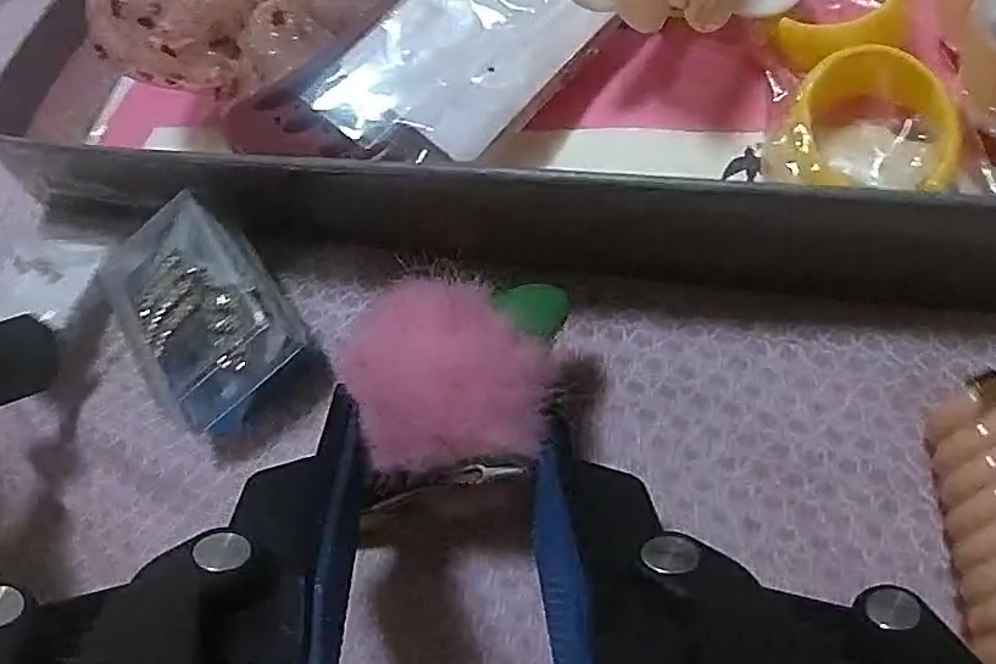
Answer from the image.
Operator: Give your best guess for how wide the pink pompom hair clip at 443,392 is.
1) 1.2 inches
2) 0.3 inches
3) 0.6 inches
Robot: 1
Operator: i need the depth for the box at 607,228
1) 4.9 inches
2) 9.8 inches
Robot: 1
